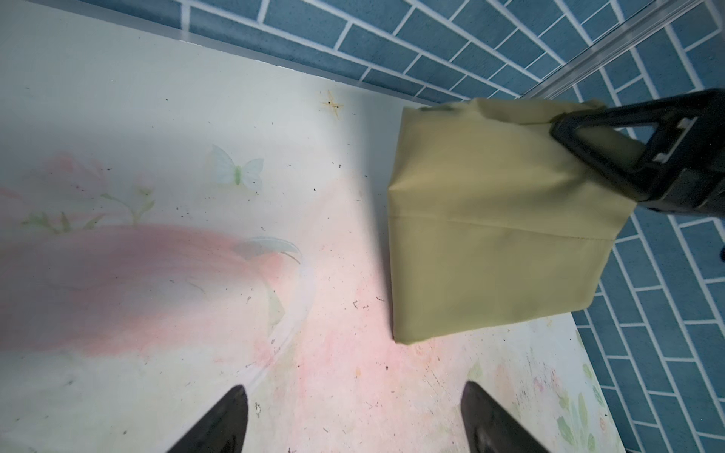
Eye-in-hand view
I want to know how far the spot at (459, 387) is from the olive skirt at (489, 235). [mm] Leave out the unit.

179

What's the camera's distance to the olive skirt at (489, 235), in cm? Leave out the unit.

22

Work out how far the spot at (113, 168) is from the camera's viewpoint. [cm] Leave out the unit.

17

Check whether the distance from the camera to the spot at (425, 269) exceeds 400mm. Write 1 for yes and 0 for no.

0

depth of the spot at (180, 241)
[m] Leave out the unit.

0.18

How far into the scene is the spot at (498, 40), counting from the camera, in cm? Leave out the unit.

40

